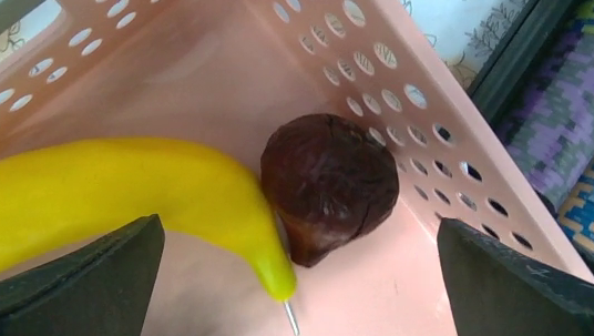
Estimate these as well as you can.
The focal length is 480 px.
Say the depth of point (288,175). Measure in centimeters. Just the number.

16.5

Which of point (101,291) and point (122,54) is at the front, depth-wise?

point (101,291)

Checking: how far is point (32,146) from my camera right now (centimeters)? Just the number.

17.9

From this vantage point, how far off is point (311,143) (centimeters)? Just the number.

16.4

Give me the range from the camera to point (152,120). Measure in centimeters. Just the number.

18.8

